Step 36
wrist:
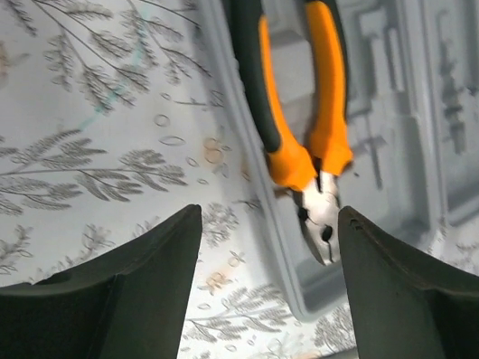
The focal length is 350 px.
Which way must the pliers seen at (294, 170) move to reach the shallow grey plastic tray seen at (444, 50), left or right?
right
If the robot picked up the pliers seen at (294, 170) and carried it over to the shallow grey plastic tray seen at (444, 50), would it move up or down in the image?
up
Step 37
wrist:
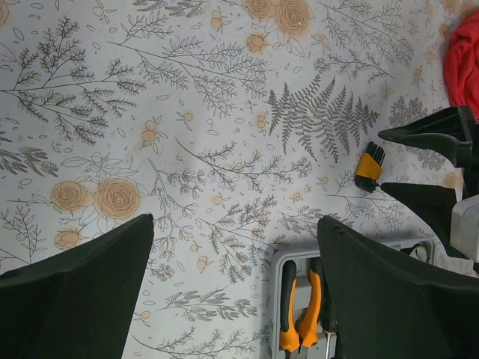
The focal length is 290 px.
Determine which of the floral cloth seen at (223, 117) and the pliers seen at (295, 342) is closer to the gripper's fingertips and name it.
the floral cloth
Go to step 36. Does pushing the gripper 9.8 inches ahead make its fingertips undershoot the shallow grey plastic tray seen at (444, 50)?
no
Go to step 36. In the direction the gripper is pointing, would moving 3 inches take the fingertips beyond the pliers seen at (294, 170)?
yes
